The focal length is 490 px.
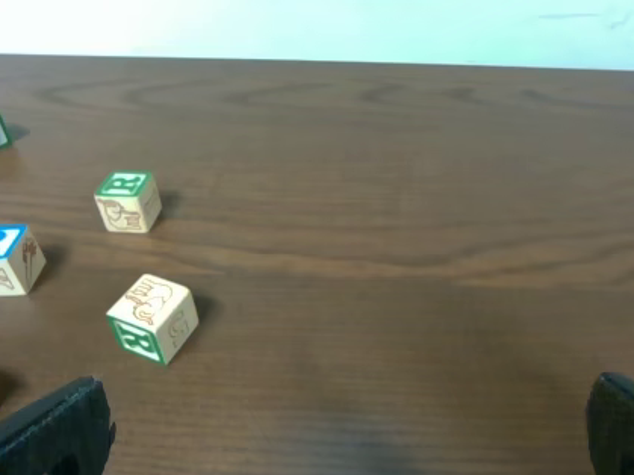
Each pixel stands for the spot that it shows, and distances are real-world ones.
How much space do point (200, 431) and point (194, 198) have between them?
184mm

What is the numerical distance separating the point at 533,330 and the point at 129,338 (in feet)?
0.70

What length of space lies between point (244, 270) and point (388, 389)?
118mm

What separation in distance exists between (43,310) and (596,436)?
0.29 metres

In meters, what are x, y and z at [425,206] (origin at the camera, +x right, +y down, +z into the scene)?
(0.079, -0.023, 0.354)

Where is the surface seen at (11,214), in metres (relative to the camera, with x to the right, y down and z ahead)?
(-0.216, -0.017, 0.357)

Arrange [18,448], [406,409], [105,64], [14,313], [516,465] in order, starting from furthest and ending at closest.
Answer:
[105,64], [14,313], [406,409], [516,465], [18,448]

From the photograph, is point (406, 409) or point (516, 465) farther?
point (406, 409)

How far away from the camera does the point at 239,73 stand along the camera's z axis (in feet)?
1.78

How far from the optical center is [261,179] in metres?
0.39

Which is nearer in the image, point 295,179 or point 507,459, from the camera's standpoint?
point 507,459

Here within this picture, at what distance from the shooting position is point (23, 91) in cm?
51.3

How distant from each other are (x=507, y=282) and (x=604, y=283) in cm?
6.0

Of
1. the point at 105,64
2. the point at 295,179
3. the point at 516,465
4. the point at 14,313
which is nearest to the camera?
the point at 516,465

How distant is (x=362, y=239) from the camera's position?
0.33 m

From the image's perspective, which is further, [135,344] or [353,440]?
[135,344]

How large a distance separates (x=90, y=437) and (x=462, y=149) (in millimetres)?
378

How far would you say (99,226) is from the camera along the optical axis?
34.4cm

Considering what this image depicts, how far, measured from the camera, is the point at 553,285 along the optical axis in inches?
11.49

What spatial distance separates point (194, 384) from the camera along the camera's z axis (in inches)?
9.76

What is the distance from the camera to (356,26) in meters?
0.56

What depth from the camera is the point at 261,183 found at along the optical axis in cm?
38.0

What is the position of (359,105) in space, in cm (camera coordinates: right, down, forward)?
(4.2, -13.0, 48.0)
